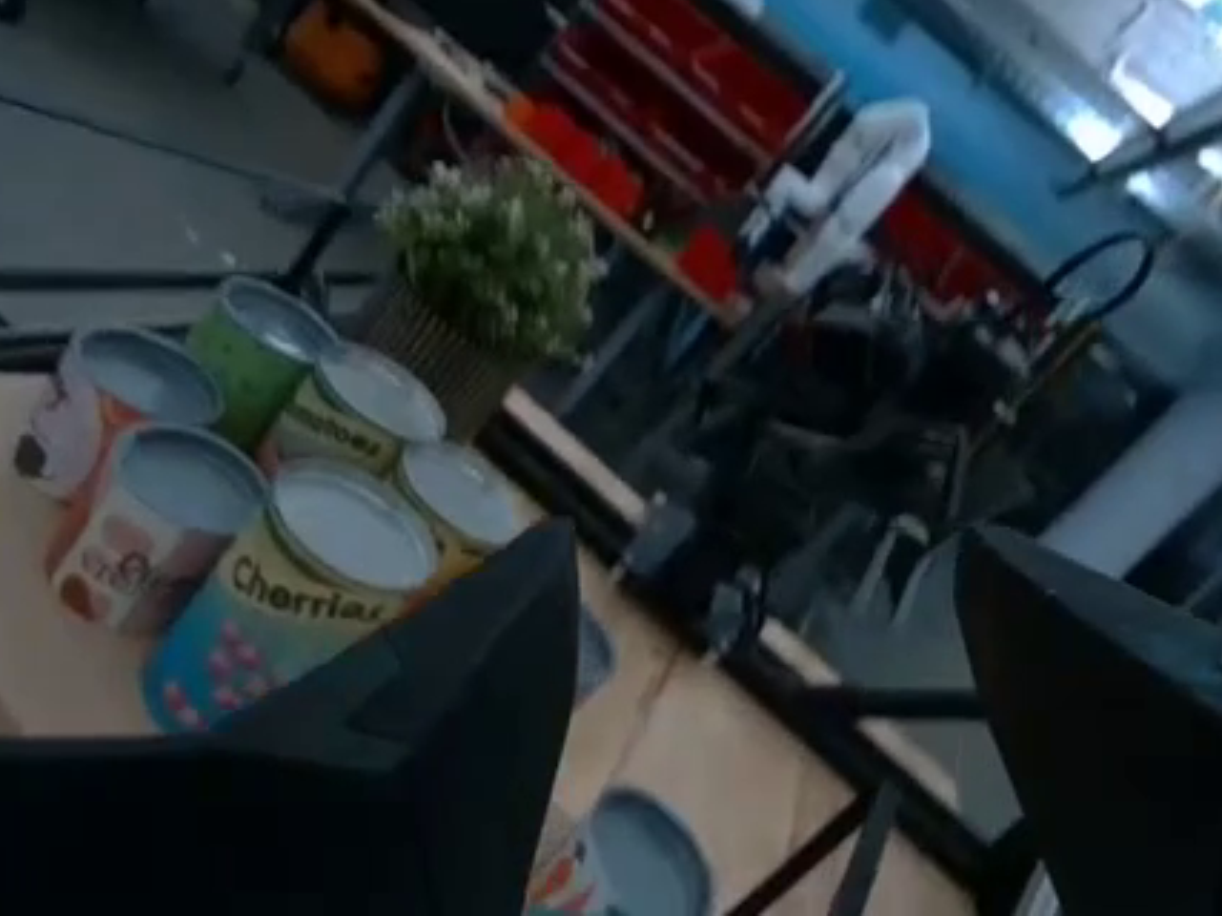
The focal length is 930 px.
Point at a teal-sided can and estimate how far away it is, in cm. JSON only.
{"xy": [261, 339], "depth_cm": 43.8}
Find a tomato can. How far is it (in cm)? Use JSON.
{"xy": [127, 382], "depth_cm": 39.9}
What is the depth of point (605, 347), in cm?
345.7
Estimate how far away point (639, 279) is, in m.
3.457
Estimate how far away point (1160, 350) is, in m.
4.700
